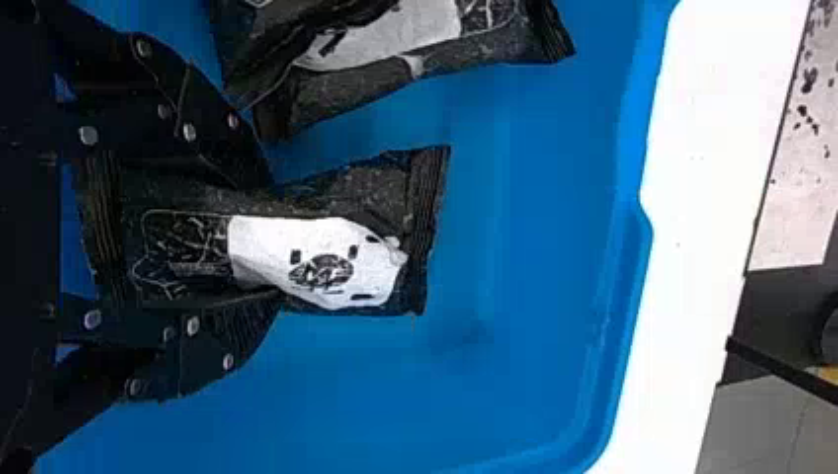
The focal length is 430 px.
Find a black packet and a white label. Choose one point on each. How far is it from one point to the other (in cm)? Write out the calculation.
Black packet: at (358, 62), depth ≈ 15.3 cm
White label: at (319, 257), depth ≈ 14.3 cm
Difference across the image ≈ 7.1 cm
Depth difference = 15.3 - 14.3 = 1.0 cm
Straight-line distance = √(difference across the image² + depth difference²) = √(7.1² + 1.0²) = 7.2 cm
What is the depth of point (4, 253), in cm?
7.9
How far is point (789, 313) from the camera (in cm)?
163.0
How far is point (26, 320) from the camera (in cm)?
8.2
